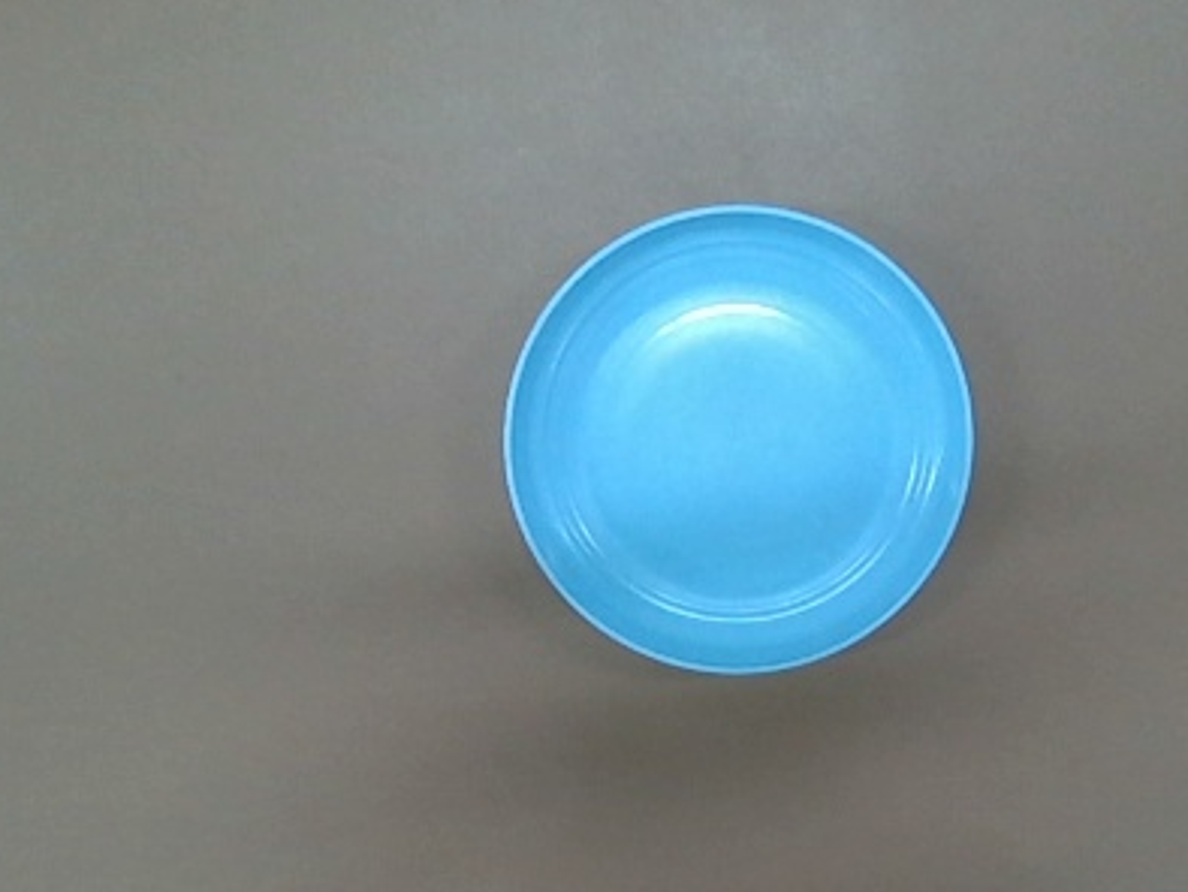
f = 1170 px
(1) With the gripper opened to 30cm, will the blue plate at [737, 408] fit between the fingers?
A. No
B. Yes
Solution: B
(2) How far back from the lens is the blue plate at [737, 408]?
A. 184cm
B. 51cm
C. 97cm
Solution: B
